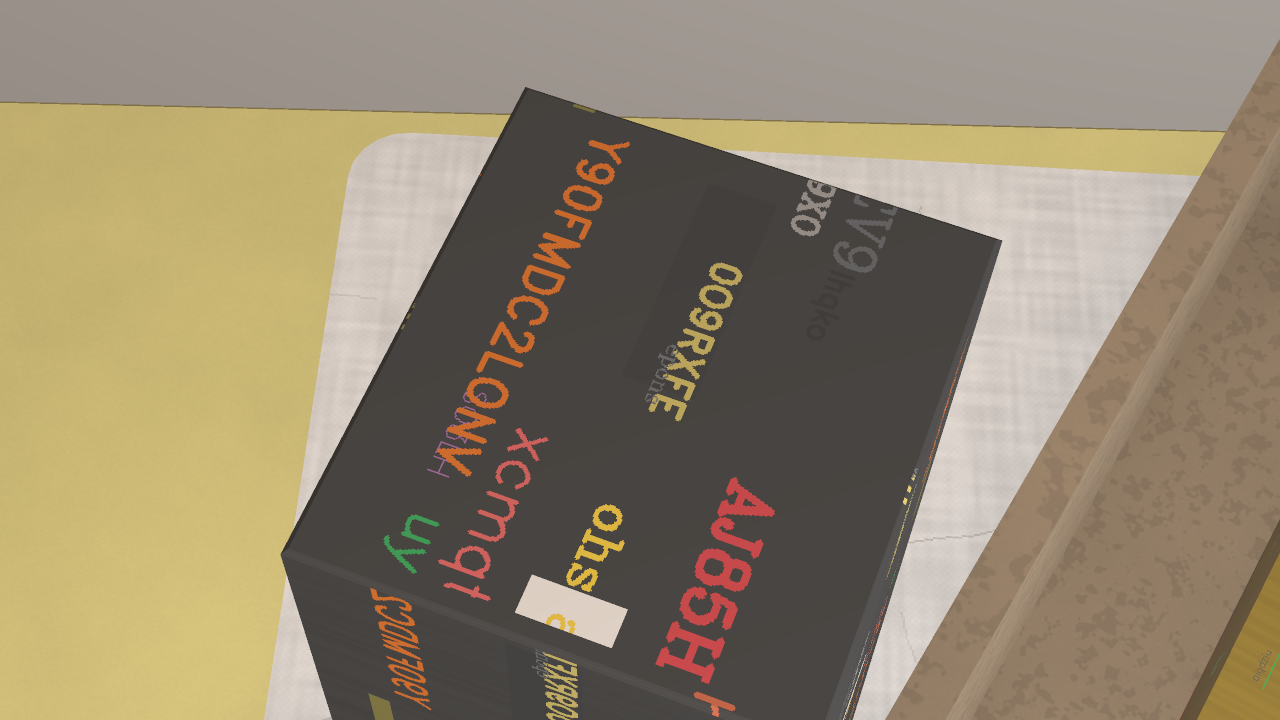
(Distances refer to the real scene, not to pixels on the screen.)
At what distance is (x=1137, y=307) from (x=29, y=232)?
0.948 ft

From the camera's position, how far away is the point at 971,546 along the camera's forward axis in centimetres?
48.0

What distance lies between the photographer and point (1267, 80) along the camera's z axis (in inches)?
15.75

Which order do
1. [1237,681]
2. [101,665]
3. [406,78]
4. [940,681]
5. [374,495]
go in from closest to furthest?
[374,495] < [940,681] < [1237,681] < [101,665] < [406,78]

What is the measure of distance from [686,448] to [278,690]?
22.8cm

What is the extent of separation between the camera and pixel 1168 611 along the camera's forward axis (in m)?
0.47

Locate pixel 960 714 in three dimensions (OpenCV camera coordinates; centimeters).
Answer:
(6.0, 6.6, 38.1)

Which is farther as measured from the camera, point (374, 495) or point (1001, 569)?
point (1001, 569)

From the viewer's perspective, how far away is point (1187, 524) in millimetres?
481

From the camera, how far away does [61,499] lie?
1.580 ft

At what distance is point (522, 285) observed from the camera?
26.9 centimetres

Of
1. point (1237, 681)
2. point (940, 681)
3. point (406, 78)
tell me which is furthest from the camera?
point (406, 78)

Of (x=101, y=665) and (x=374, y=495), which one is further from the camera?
(x=101, y=665)

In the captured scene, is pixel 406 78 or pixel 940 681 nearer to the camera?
pixel 940 681

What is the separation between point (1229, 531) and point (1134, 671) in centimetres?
4.4

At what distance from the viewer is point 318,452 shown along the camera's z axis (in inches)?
19.26

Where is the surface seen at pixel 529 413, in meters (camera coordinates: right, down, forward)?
(-0.014, 0.007, 0.259)

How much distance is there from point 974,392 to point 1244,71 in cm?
44.0

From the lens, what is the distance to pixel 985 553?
1.138 feet

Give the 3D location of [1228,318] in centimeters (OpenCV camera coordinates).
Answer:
(14.8, -1.0, 51.0)

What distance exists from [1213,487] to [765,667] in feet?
0.89

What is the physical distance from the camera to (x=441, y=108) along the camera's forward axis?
91.1 centimetres

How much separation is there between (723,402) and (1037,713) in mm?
223
